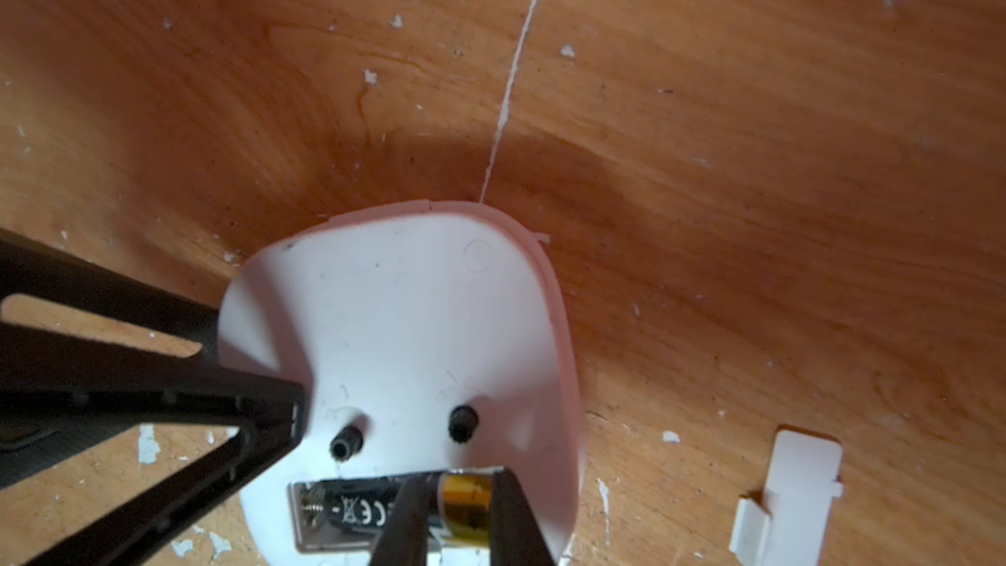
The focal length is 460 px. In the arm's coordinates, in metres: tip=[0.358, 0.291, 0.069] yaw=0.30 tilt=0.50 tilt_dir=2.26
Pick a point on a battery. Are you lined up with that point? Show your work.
Battery: at (460, 501)
Where the gripper would land: (470, 483)
Error right in the image ≈ -0.002 m
Error up in the image ≈ -0.004 m
Image right, in the arm's axes = (cos(yaw), sin(yaw)) = (cos(0.30), sin(0.30)) = (0.955, 0.296)
Image up, in the arm's axes = (-sin(yaw), cos(yaw)) = (-0.296, 0.955)
Move = error right × image right + error up × image up = -0.002 × (0.955, 0.296) + (-0.004) × (-0.296, 0.955) = (-0.001, -0.004) m
Target = tip + move = (0.358, 0.291) + (-0.001, -0.004) = (0.357, 0.287) m
Distance to move = √((-0.001)² + (-0.004)²) = 0.004 m
Lined up (within 0.02 m)? 0.004 < 0.02, so yes
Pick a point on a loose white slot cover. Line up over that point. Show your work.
Loose white slot cover: at (783, 527)
Where the gripper would land: (470, 483)
Error right in the image ≈ 0.083 m
Error up in the image ≈ -0.027 m
Image right, in the arm's axes = (cos(yaw), sin(yaw)) = (cos(0.30), sin(0.30)) = (0.955, 0.296)
Image up, in the arm's axes = (-sin(yaw), cos(yaw)) = (-0.296, 0.955)
Move = error right × image right + error up × image up = 0.083 × (0.955, 0.296) + (-0.027) × (-0.296, 0.955) = (0.087, -0.001) m
Target = tip + move = (0.358, 0.291) + (0.087, -0.001) = (0.445, 0.290) m
Distance to move = √(0.087² + (-0.001)²) = 0.087 m
Lined up before moving (within 0.02 m)? 0.087 ≥ 0.02, so no
